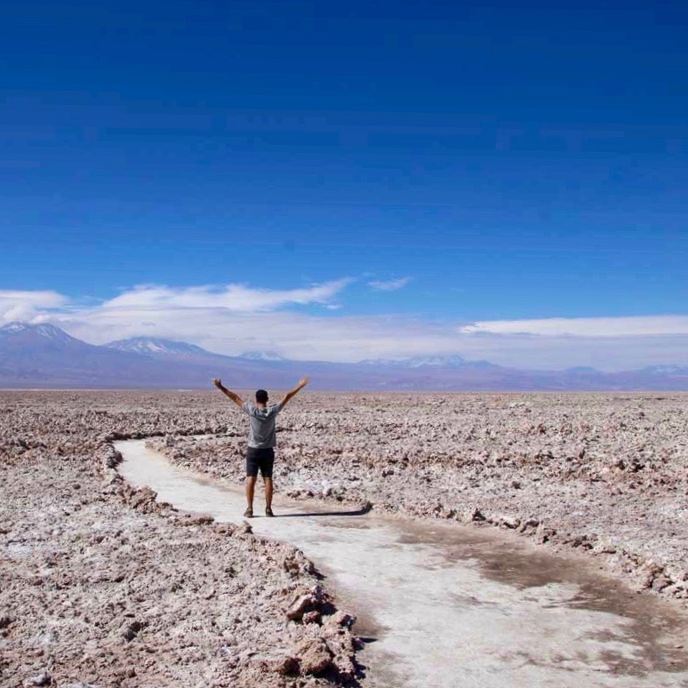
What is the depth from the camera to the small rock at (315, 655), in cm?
606.2
